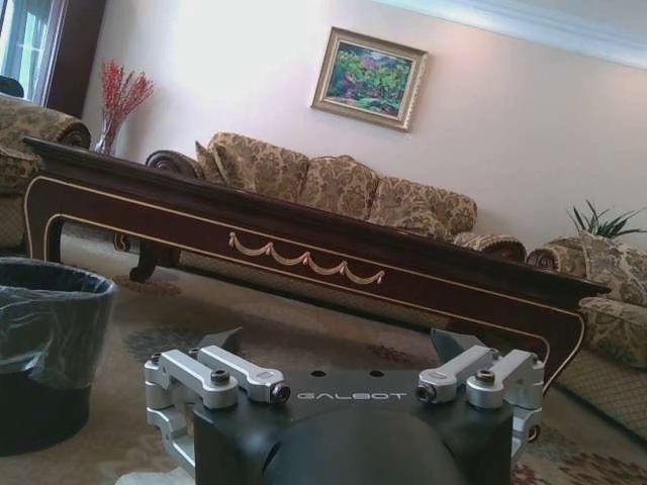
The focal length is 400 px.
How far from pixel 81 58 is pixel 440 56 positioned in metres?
2.753

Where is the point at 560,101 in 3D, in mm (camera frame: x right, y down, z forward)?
(1902, -1131, 3083)

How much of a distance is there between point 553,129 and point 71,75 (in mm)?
3702

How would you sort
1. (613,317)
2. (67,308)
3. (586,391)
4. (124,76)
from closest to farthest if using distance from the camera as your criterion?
(67,308) < (613,317) < (586,391) < (124,76)

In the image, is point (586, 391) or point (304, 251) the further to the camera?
point (586, 391)

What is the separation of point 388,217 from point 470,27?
1707 millimetres

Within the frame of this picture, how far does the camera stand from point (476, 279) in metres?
1.119

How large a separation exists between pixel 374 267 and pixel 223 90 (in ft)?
8.359

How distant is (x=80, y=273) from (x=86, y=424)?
0.288 meters

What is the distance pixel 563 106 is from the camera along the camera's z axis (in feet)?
10.119

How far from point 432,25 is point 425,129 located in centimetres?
81.5

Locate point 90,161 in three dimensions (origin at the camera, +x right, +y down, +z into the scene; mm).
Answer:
(-634, -234, 1091)

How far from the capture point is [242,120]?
313.4 centimetres

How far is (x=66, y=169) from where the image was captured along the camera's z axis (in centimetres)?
111.2

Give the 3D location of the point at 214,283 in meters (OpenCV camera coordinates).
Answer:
(-0.579, 0.214, 2.207)

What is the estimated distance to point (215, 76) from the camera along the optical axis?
10.233 ft

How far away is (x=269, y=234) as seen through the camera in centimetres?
112.1

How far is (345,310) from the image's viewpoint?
7.575 ft

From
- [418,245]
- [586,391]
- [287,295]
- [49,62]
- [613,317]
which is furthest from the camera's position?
[49,62]

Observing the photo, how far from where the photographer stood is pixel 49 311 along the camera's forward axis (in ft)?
1.981

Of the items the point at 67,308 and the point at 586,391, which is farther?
the point at 586,391

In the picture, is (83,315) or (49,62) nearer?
(83,315)

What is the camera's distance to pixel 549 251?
2022 mm
